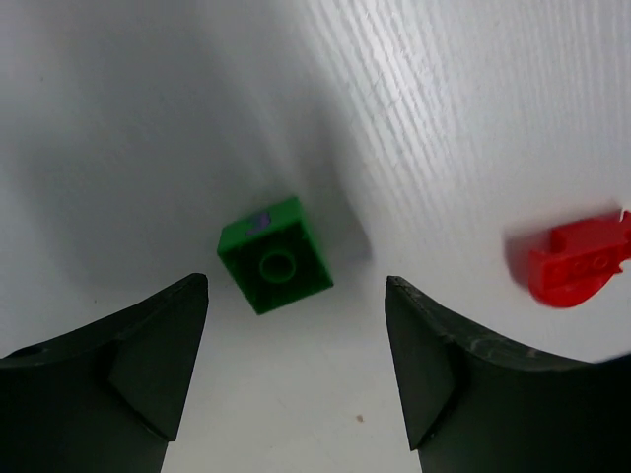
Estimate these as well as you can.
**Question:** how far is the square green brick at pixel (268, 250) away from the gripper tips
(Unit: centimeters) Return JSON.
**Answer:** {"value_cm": 2.1}

